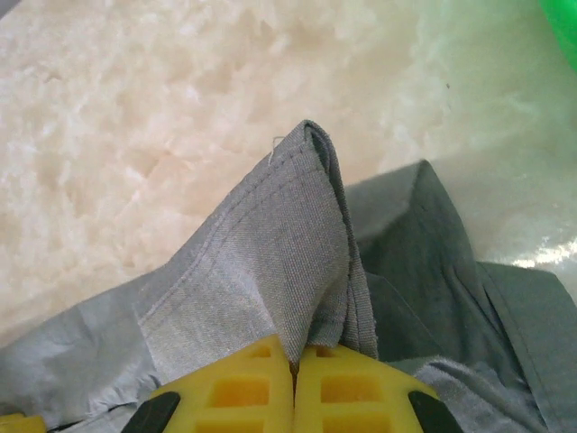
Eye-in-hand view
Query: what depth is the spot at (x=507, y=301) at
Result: approximately 0.180 m
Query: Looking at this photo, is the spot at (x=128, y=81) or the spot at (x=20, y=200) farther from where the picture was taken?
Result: the spot at (x=20, y=200)
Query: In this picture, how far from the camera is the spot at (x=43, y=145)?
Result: approximately 0.354 m
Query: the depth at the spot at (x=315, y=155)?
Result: approximately 0.087 m
